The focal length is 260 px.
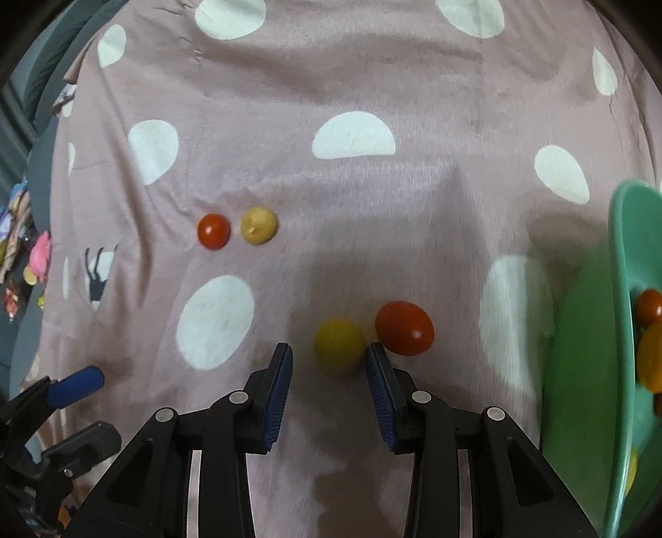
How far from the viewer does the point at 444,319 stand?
111mm

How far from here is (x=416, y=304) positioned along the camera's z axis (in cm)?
12.7

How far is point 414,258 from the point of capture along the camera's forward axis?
0.137 m

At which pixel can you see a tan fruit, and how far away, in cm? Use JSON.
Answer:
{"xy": [259, 226], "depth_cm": 17.1}

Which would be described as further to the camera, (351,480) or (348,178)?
(348,178)

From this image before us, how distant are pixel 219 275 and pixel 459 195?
174 mm

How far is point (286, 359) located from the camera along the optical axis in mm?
105

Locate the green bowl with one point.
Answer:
(621, 373)

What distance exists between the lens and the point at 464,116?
165 mm

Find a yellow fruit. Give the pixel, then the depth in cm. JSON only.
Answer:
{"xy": [339, 344], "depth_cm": 11.4}

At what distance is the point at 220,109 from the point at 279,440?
0.870 feet

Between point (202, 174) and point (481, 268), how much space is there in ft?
0.713

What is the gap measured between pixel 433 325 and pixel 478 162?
0.150 m

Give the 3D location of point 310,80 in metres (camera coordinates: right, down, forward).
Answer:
(-0.016, -0.170, 0.164)

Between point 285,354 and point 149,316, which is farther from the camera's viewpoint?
point 149,316

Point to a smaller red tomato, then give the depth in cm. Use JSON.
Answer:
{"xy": [213, 231], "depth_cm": 18.4}

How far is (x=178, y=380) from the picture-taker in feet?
0.478

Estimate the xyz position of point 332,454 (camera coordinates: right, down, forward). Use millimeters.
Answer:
(2, 84, 105)

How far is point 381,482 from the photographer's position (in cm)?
9.1

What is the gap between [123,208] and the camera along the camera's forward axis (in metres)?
0.185

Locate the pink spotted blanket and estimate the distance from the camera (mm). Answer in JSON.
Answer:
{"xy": [372, 207], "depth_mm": 158}

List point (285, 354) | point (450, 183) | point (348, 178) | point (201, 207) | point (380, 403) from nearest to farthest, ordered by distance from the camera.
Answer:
point (380, 403) < point (285, 354) < point (450, 183) < point (348, 178) < point (201, 207)
